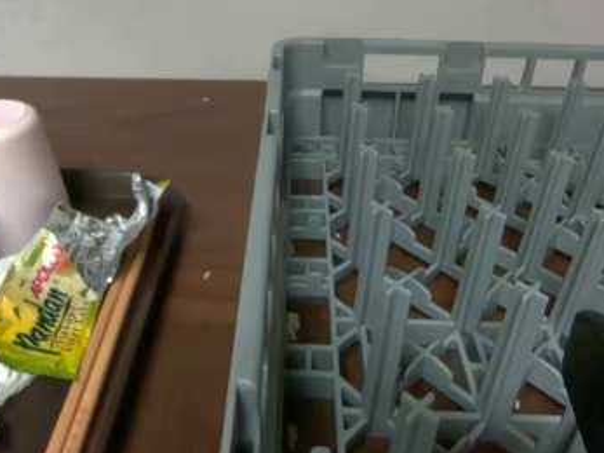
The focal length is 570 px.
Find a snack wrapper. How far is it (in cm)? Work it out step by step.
Position in the image: (42, 309)
Endpoints: (27, 245), (109, 284)
Apparent size = sqrt((109 - 27)^2 + (284 - 245)^2) = 91 px
True size: about 5.0 cm
Depth = focal length * true size / apparent size = 570 * 5.0 / 91 = 31.3 cm
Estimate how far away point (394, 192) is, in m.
0.403
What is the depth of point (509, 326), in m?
0.225
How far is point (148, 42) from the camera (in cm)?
59.5
